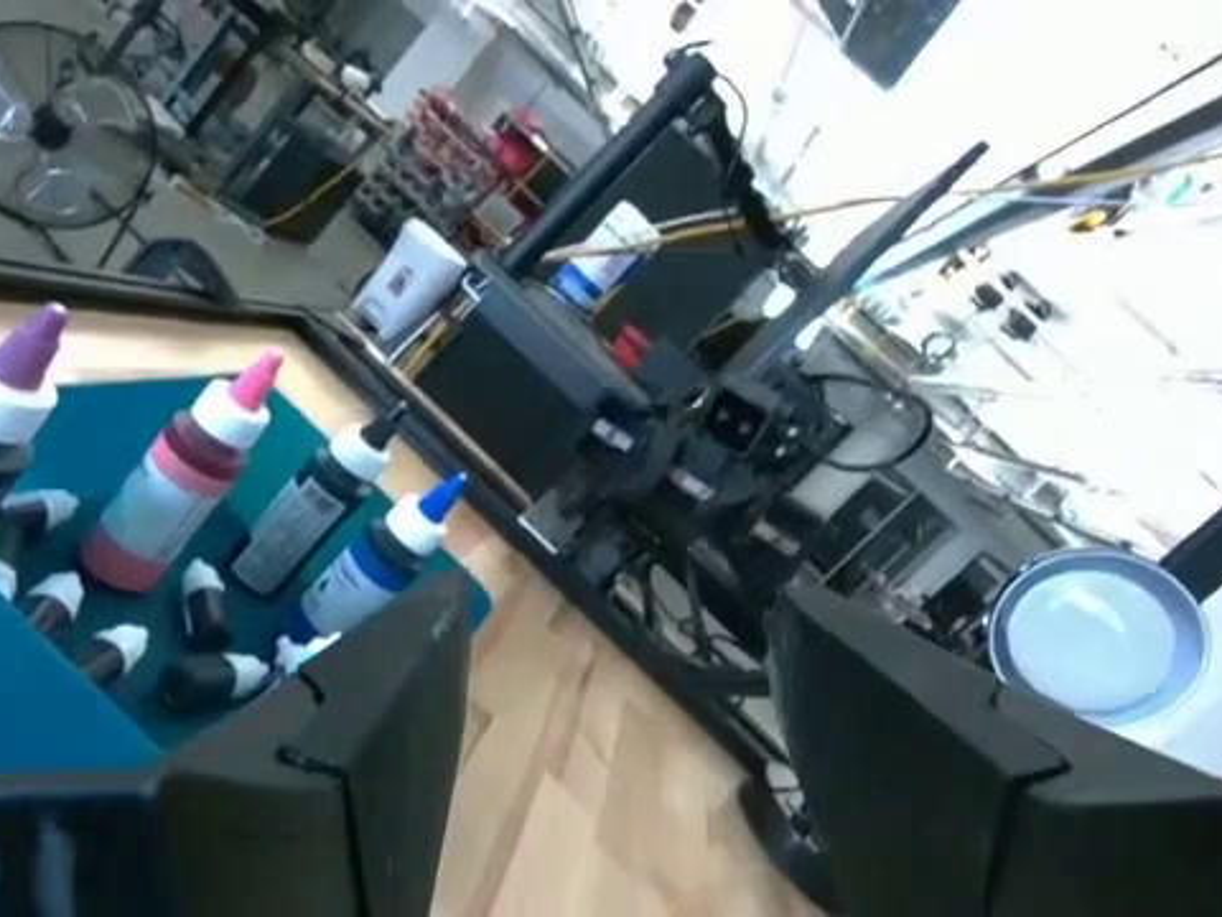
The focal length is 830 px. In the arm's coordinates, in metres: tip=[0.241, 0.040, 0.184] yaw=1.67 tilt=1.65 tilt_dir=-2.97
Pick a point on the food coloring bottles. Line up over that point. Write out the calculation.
Food coloring bottles: pixel (169, 497)
Where the gripper would land: below the image
Error right in the image ~ -0.091 m
Error up in the image ~ 0.224 m
Image right, in the arm's axes = (cos(yaw), sin(yaw)) = (cos(1.67), sin(1.67)) = (-0.099, 0.995)
Image up, in the arm's axes = (-sin(yaw), cos(yaw)) = (-0.995, -0.099)
Move = error right * image right + error up * image up = -0.091 * (-0.099, 0.995) + 0.224 * (-0.995, -0.099) = (-0.214, -0.113) m
Goal = tip + move = (0.241, 0.040) + (-0.214, -0.113) = (0.027, -0.073) m
Length of the move = sqrt((-0.214)**2 + (-0.113)**2) = 0.242 m
Lined up to begin with (within 0.02 m)? 0.242 >= 0.02, so no
